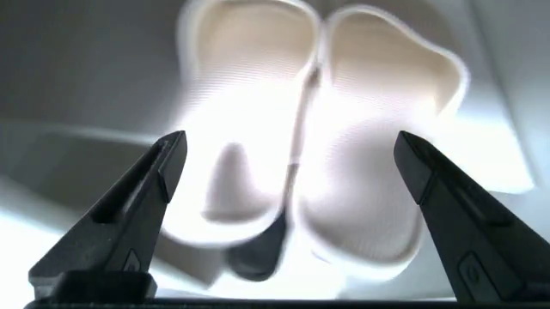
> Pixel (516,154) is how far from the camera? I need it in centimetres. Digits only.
21.0
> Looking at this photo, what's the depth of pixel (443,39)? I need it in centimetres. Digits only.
27.0
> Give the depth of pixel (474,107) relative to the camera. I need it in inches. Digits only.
9.0
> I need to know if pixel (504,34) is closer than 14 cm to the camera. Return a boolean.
false
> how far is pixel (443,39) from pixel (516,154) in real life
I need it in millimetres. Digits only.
127
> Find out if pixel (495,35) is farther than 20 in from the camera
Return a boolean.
false
